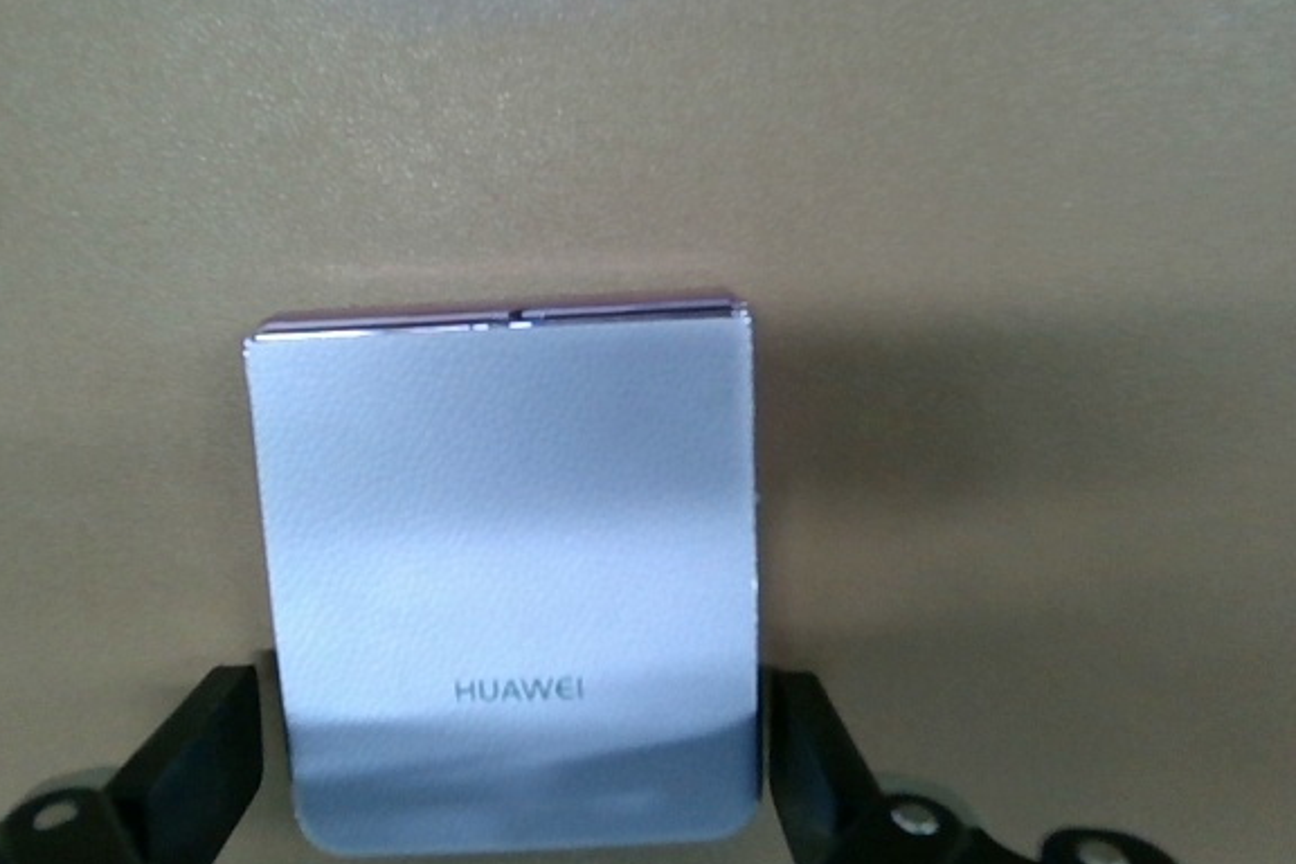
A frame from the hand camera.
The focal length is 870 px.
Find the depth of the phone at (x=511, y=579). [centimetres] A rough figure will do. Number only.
13
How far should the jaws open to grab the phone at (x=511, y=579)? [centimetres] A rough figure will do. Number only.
7
